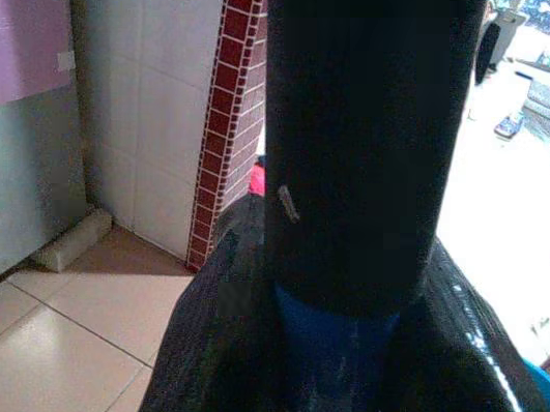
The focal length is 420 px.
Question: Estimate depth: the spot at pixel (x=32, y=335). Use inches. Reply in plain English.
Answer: By my estimate, the spot at pixel (x=32, y=335) is 35.8 in from the camera.

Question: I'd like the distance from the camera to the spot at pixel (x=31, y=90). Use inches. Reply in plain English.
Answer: In camera coordinates, the spot at pixel (x=31, y=90) has a depth of 31.0 in.

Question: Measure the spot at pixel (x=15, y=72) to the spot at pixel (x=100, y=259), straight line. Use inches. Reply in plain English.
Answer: The segment joining the spot at pixel (x=15, y=72) and the spot at pixel (x=100, y=259) has a length of 20.2 in.

